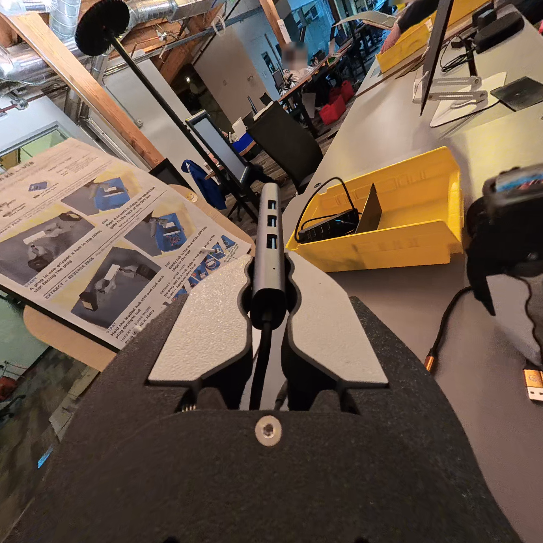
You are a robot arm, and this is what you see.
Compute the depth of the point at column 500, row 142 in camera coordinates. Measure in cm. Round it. 49 cm.
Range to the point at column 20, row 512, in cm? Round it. 183 cm.
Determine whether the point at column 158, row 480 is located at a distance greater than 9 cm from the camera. No.
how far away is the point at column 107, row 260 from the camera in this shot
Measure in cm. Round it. 36 cm.
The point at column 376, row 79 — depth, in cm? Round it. 157 cm.
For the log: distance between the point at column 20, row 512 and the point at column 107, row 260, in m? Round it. 3.00 m.
